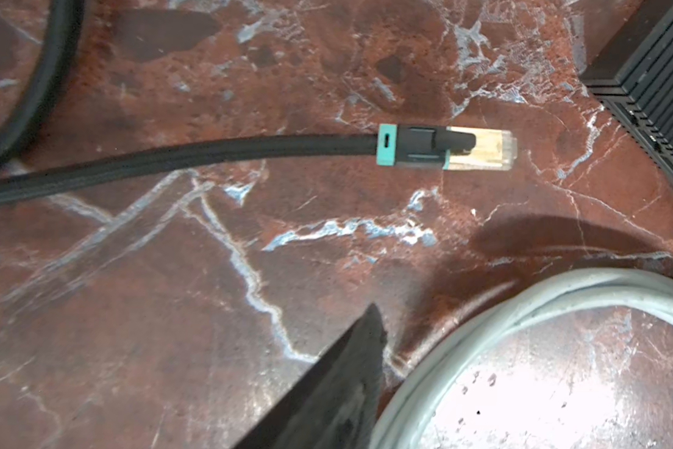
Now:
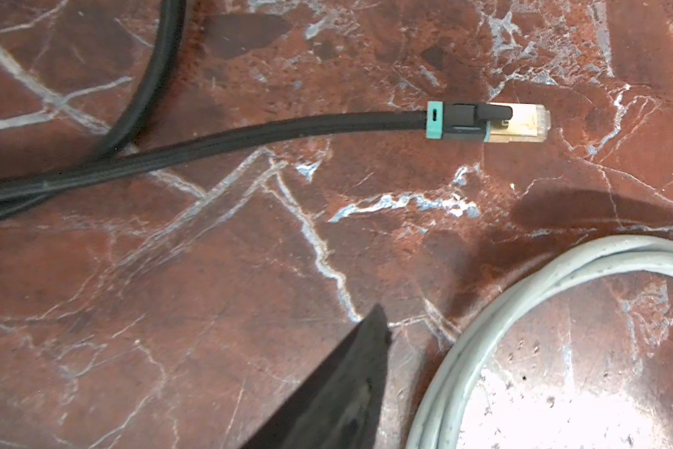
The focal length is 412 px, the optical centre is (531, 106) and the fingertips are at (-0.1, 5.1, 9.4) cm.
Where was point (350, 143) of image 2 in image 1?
[289, 163]
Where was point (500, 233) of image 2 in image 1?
[458, 262]
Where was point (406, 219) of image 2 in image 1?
[354, 247]
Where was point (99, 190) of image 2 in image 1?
out of view
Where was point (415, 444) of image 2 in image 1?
out of view
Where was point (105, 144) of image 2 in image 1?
out of view
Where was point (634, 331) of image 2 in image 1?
[595, 361]
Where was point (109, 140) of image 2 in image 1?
out of view
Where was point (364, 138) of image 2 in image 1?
[306, 159]
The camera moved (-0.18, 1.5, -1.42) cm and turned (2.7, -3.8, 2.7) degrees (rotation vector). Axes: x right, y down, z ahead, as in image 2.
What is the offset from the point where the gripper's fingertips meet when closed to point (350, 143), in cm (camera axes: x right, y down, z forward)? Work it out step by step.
Match in image 1: (289, 163)
Lens distortion: small
Without the rotation = (289, 163) rotated by (-2.7, 3.8, -2.7) degrees = (326, 191)
Parallax in y = 191 − 143 = 48 px
Pixels from centre = 191 − 106 = 85 px
Depth = (focal length × move down − pixels from centre × move ahead) ÷ parallax = (412 × 1.5 − 85 × (-1.42)) ÷ 48 = (618 − (-120.7)) ÷ 48 = 738.7 ÷ 48 = 15.4 cm
Right of the camera = (x − centre x) × depth ÷ focal length = (350 − 531) × 15.4 ÷ 412 = -6.8 cm
Down from the camera = (y − centre y) × depth ÷ focal length = (143 − 106) × 15.4 ÷ 412 = 1.4 cm
From the fingertips = (right, down, depth) − fingertips = (-6.8, 1.4, 15.4) − (-0.1, 5.1, 9.4) = (-6.7, -3.7, 6.0) cm
Would the fingertips close on that exact spot? no
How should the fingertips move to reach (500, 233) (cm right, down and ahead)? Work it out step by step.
Match in image 1: (458, 262)
Lens distortion: small
Without the rotation = (458, 262) rotated by (-2.7, 3.8, -2.7) degrees = (493, 286)
Parallax in y = 286 − 233 = 53 px
Pixels from centre = 286 − 106 = 180 px
Depth = (focal length × move down − pixels from centre × move ahead) ÷ parallax = (412 × 1.5 − 180 × (-1.42)) ÷ 53 = (618 − (-255.6)) ÷ 53 = 873.6 ÷ 53 = 16.5 cm
Right of the camera ≈ -1.2 cm
Down from the camera ≈ 4.8 cm
From the fingertips = (right, down, depth) − fingertips = (-1.2, 4.8, 16.5) − (-0.1, 5.1, 9.4) = (-1.1, -0.3, 7.1) cm
Would the fingertips close on that exact spot? no
